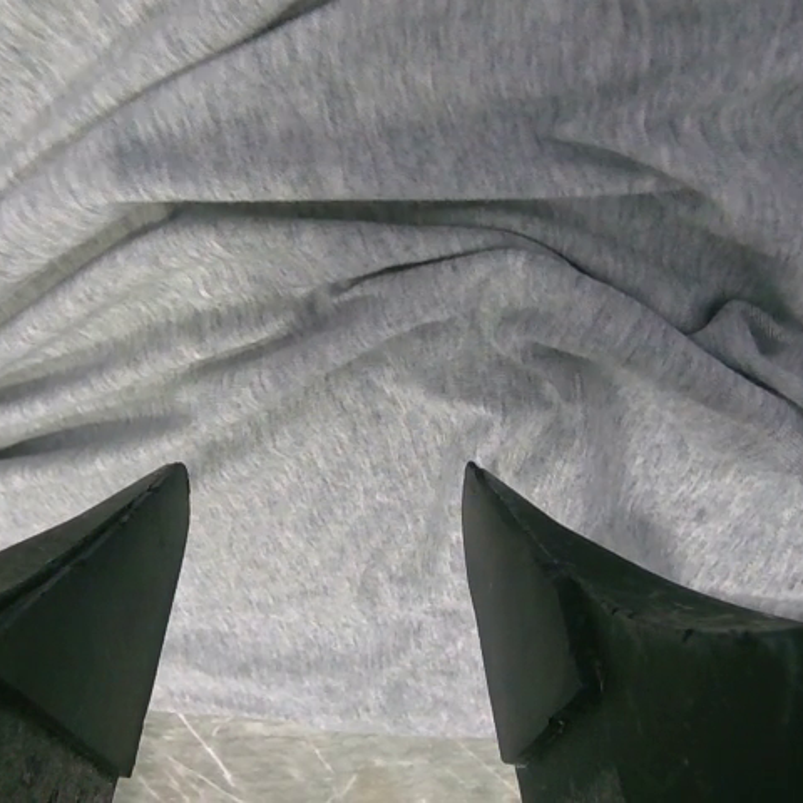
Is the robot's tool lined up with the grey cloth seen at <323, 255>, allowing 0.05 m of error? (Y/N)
Y
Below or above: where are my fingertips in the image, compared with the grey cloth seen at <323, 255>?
below
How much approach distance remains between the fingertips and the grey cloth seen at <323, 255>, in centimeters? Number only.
4.4
